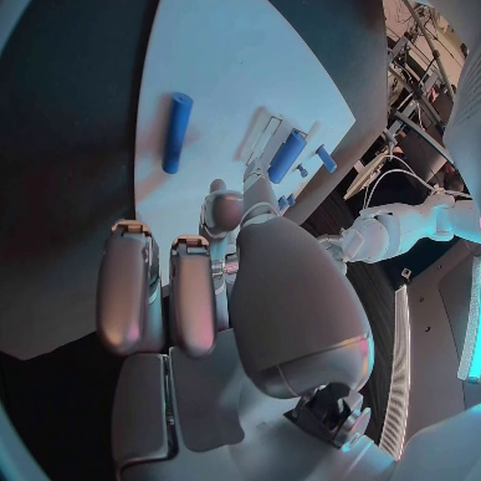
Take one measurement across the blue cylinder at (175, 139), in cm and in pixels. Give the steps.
True size ≈ 4.9 cm
Edges: (170, 173), (183, 93)
Apparent size = √((183 - 170)² + (173 - 93)²) = 81 px
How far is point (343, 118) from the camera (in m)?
0.263
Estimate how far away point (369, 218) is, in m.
0.351
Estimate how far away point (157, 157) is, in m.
0.118
